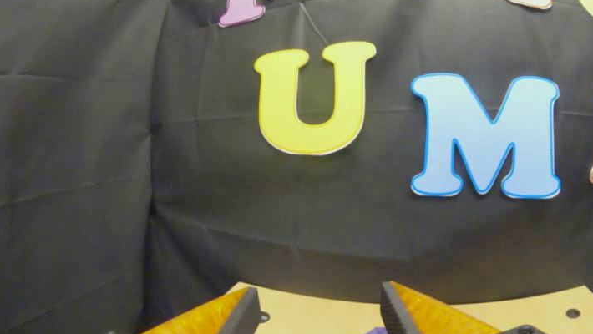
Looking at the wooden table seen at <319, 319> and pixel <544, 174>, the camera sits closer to pixel <544, 174>.
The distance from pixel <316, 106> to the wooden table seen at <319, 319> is 66.2 cm.
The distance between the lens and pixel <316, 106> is 71.1 cm.
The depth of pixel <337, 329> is 55.1 cm.
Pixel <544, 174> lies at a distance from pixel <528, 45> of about 38.8 cm.
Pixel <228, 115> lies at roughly 84.5 cm from the camera.
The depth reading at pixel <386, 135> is 60.6 cm.
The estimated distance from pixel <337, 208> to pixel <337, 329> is 36.3 cm.
